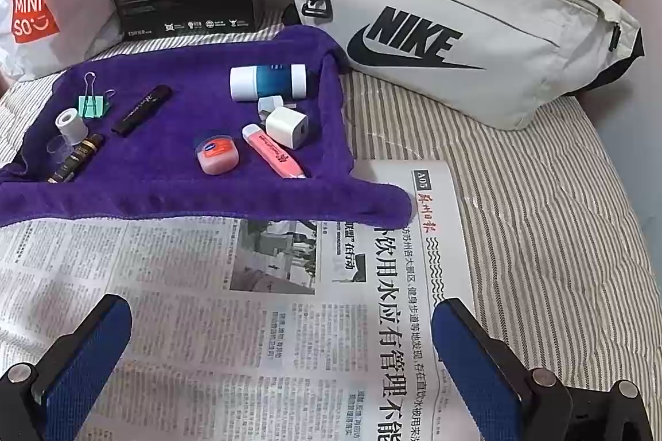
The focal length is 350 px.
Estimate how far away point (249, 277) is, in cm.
24.7
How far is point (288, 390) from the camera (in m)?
0.19
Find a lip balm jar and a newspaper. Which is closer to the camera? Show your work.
Lip balm jar: pixel (216, 152), depth ~ 28.8 cm
Newspaper: pixel (280, 404), depth ~ 18.9 cm
Comparison: 18.9 < 28.8
Closer: newspaper
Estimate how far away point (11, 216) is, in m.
0.28
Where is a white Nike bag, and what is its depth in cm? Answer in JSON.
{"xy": [452, 7], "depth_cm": 27.0}
